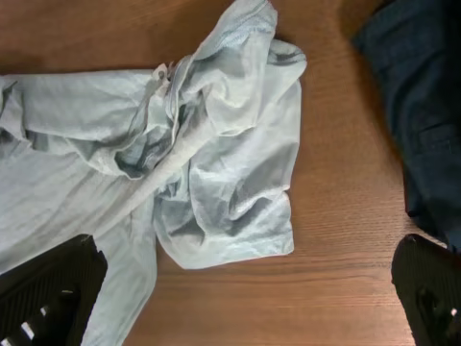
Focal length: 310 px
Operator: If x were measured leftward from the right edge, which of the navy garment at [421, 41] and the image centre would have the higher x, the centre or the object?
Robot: the centre
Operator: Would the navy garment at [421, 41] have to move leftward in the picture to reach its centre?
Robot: yes
